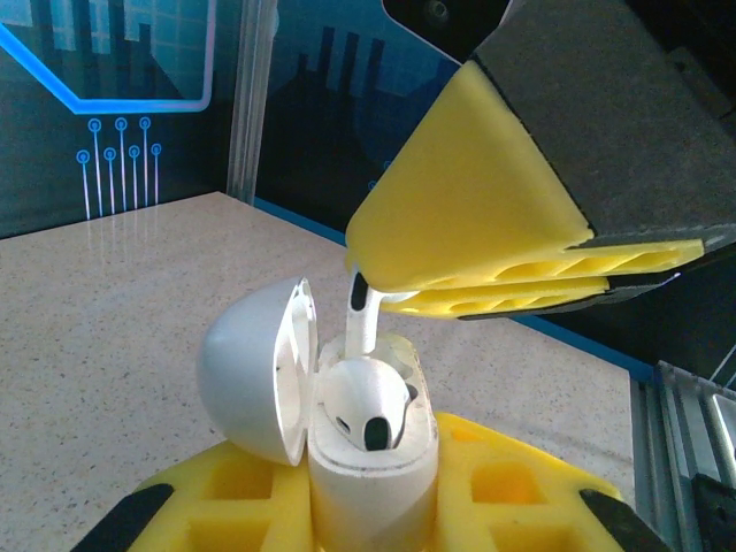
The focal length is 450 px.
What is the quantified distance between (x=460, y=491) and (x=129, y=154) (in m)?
0.693

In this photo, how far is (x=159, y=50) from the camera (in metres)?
0.607

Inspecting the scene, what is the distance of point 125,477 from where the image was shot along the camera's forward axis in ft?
0.987

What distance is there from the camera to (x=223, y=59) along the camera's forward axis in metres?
0.706

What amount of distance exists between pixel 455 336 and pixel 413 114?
333mm

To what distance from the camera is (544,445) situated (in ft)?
1.362

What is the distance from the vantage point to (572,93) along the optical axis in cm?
7.2

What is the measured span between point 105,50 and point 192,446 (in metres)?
0.496

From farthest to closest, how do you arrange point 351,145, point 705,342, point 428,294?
point 351,145
point 705,342
point 428,294

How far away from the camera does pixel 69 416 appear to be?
1.091 ft

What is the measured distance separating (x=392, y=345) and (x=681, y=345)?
644mm

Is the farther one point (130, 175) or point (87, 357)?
point (130, 175)

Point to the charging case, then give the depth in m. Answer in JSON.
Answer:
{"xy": [368, 483], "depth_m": 0.059}

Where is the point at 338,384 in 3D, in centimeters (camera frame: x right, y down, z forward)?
(-0.4, 1.7, 6.8)

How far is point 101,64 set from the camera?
1.799 feet

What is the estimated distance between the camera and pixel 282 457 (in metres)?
0.062

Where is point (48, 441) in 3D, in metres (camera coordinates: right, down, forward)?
(-0.225, 0.117, 0.312)

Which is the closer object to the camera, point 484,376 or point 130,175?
point 484,376
